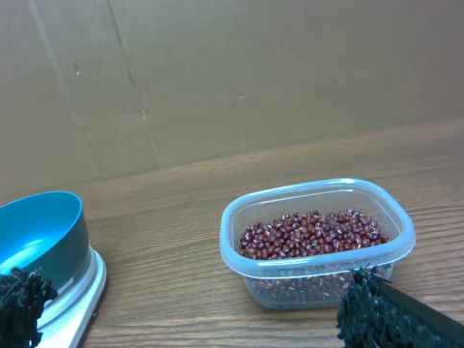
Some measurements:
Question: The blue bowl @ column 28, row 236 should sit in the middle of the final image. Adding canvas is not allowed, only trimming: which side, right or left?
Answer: right

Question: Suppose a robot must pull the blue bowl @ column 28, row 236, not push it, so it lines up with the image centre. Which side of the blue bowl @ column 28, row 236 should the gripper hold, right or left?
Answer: right

